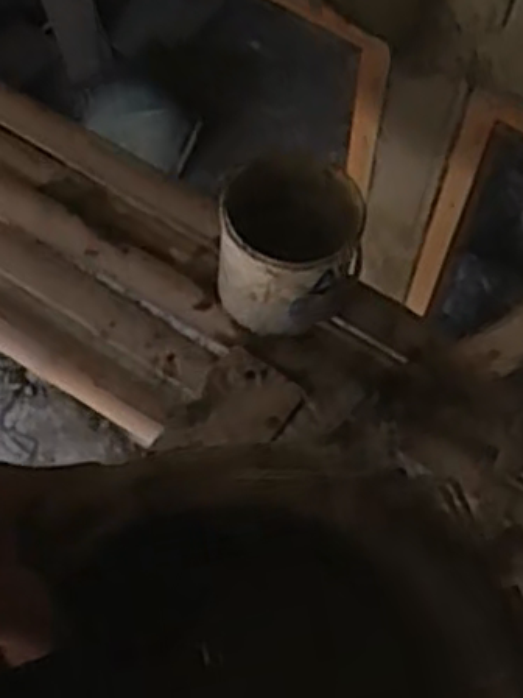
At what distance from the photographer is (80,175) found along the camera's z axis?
1553 mm

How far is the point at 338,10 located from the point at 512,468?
0.68 metres

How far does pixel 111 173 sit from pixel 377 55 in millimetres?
466

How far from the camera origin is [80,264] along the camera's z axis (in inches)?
57.35

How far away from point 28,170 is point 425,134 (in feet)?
1.99

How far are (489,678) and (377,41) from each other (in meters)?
1.12

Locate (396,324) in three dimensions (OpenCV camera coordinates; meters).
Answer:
(0.192, -0.037, 1.415)

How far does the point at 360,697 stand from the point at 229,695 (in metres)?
0.05

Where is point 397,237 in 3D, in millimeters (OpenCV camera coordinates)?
(243, -201, 1753)

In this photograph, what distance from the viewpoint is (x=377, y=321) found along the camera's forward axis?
140.4 cm

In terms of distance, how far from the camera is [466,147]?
1465 mm

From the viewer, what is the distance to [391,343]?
4.657 ft

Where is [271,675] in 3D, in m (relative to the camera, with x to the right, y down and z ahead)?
(0.004, 0.130, 0.419)

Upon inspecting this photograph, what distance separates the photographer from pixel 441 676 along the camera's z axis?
41.8 cm

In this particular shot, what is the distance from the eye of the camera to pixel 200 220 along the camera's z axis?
1457 millimetres

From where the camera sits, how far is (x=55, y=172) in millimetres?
1543

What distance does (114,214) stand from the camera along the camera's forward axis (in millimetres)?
1494

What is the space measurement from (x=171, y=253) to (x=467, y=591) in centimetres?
110.5
